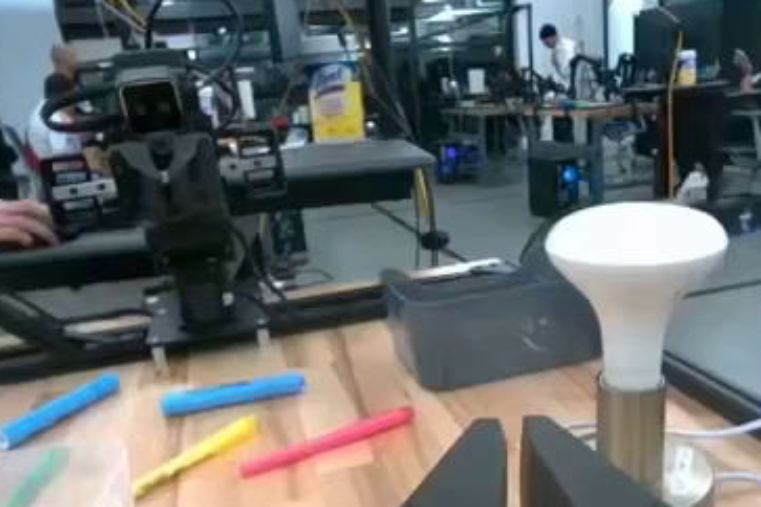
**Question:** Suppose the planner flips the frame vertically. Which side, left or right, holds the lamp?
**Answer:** right

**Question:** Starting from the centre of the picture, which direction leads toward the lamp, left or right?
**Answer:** right

